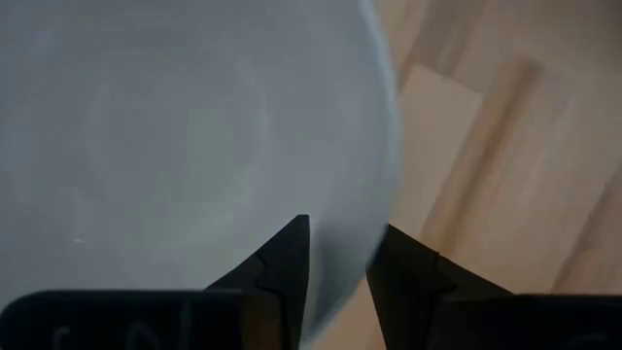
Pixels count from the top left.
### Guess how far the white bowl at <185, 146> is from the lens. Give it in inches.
5.6

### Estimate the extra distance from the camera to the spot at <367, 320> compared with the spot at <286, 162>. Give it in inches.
1.0

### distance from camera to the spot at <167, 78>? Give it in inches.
5.3

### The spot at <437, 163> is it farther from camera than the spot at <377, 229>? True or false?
True

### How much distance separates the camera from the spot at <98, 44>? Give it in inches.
4.9

